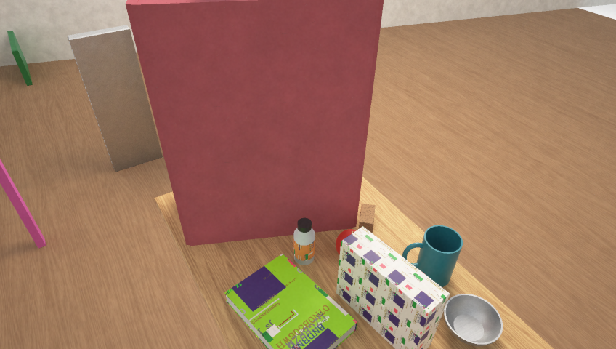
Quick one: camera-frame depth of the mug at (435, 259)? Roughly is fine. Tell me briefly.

Close to 84 cm.

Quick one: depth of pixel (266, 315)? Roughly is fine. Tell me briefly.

Close to 81 cm.

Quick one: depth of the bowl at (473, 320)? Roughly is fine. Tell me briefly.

Close to 83 cm.

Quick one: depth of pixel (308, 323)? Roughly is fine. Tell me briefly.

Close to 80 cm.

